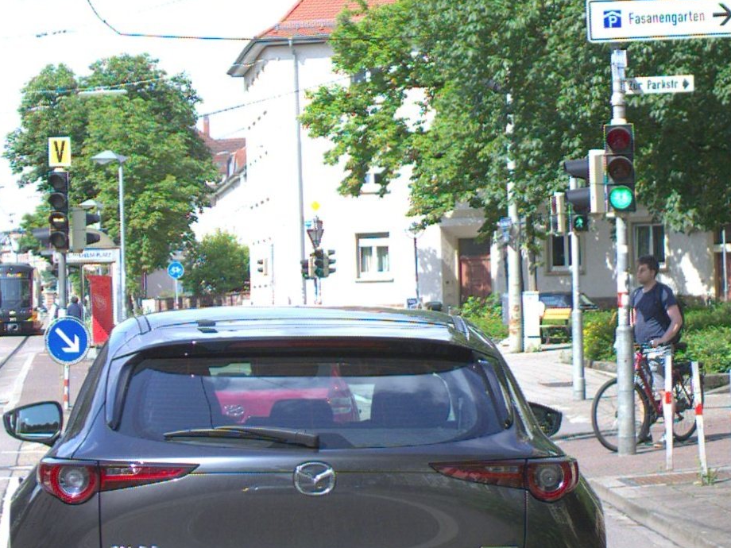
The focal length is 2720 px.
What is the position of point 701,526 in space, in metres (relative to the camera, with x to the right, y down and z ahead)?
(2.19, 1.63, 17.77)

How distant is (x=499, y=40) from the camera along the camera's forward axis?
45.1 m

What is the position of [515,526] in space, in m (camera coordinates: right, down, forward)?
(0.41, 0.69, 7.49)

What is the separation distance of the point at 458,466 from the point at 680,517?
11.3m

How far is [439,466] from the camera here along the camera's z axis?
7494 mm

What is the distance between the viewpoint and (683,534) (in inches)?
719

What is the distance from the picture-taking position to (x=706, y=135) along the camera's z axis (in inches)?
1806

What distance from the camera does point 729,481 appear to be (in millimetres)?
20641

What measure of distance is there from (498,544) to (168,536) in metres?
0.91

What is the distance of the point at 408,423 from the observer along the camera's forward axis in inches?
321

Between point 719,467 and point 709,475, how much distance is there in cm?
163

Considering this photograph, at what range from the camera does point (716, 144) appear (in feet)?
153

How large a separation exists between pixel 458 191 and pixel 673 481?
5302 cm

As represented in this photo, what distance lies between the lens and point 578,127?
4586 cm

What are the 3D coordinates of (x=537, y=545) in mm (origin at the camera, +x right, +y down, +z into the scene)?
(473, 743, 7504)

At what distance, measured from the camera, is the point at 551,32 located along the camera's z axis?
149ft
